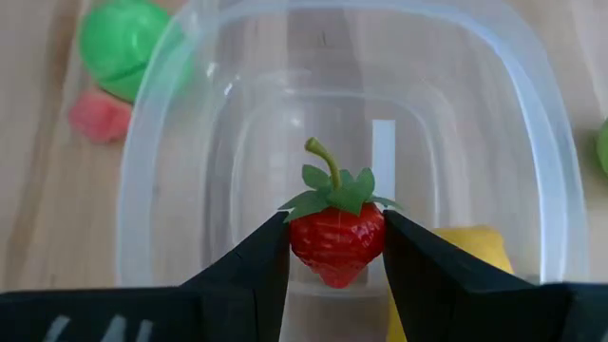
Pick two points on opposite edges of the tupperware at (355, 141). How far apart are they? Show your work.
Real size ≈ 24.7 cm
Opposite edges: (126, 143), (572, 140)
Size in pixels = √((572 - 126)² + (143 - 140)²) = 446 px
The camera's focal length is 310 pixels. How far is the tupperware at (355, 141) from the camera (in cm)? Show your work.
Distance from the camera = focal length · real size / size in pixels = 310 · 24.7 / 446 = 17.2 cm
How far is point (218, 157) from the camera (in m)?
0.169
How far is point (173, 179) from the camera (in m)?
0.166
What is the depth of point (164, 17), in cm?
14.8
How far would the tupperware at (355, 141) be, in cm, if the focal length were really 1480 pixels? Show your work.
Distance from the camera = focal length · real size / size in pixels = 1480 · 24.7 / 446 = 82.0 cm
